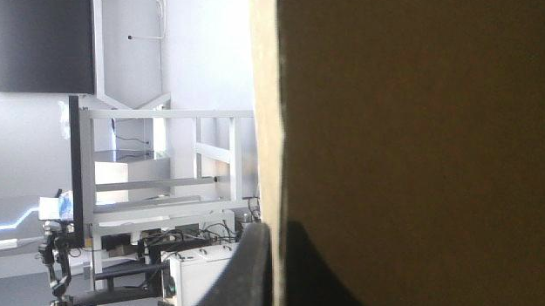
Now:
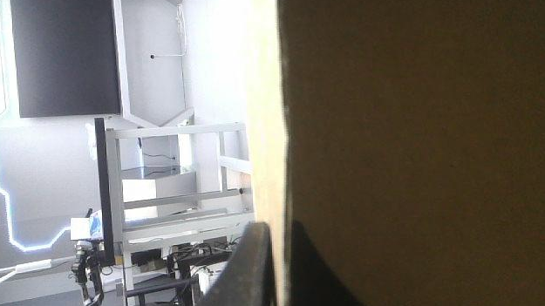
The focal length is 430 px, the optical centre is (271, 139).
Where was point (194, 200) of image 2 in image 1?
[167, 186]
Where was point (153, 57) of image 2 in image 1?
[131, 37]
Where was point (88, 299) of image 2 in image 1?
[55, 281]
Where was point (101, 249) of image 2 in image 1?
[70, 231]
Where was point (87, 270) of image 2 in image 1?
[55, 252]
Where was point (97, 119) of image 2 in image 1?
[71, 97]
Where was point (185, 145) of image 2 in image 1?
[159, 129]
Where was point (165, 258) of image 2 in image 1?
[135, 243]
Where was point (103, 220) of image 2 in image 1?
[74, 201]
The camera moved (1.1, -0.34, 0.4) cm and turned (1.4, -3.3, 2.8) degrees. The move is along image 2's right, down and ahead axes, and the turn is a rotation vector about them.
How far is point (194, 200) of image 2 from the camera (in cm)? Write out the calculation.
In image 1: (167, 186)
Lens distortion: small
Without the rotation = (167, 186) rotated by (-1.4, 3.3, -2.8) degrees = (195, 200)
Parallax in x = 195 - 194 = 1 px, too small to triangulate
Depth by eye ~ 343.5 cm
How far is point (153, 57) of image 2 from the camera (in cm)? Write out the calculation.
In image 1: (131, 37)
Lens distortion: small
Without the rotation = (131, 37) rotated by (-1.4, 3.3, -2.8) degrees = (154, 56)
Parallax in x = 154 - 153 = 1 px, too small to triangulate
Depth by eye ~ 432.1 cm
